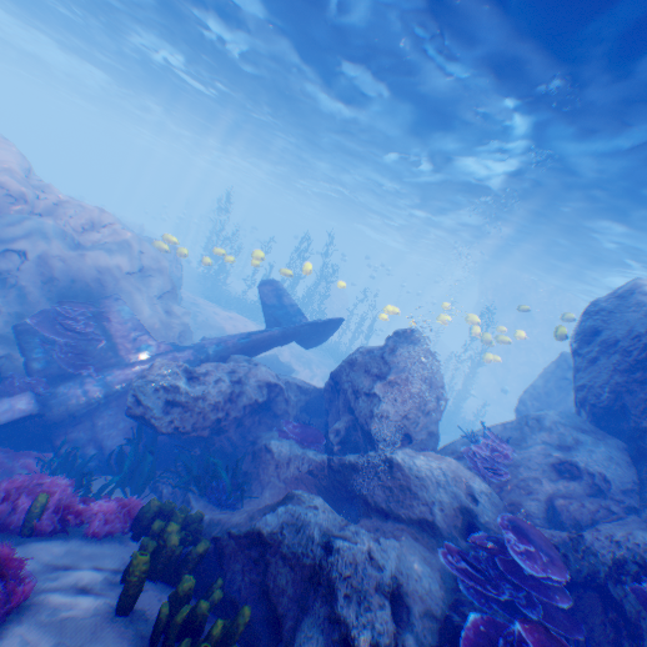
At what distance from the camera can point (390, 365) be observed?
925 cm

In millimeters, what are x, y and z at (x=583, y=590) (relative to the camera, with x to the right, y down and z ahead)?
(3633, 3709, 5559)

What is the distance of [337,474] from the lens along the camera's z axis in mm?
7975

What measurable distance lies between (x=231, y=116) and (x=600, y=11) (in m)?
24.7

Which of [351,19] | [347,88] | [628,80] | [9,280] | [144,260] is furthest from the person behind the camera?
[347,88]

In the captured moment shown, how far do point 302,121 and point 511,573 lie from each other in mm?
22987

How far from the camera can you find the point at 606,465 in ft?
25.1

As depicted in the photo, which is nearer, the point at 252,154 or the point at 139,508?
the point at 139,508

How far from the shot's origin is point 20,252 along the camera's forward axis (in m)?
11.2

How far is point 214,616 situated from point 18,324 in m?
9.06

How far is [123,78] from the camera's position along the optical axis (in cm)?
3047

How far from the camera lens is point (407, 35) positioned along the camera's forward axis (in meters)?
11.3

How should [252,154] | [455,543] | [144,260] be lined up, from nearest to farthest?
[455,543] < [144,260] < [252,154]

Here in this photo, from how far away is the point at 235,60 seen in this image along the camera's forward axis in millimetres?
18262

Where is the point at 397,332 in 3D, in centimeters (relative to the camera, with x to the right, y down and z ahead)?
(185, 22, 986)

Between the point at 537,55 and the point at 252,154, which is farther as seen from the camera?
the point at 252,154

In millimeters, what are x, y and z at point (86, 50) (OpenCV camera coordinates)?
(-16161, -18697, 27356)

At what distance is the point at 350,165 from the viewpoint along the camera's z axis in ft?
88.6

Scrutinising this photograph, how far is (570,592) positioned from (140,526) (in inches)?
241

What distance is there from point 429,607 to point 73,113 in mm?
87751

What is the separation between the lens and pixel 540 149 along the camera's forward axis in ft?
46.7

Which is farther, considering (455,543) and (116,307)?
(116,307)

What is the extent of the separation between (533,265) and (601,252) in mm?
10280
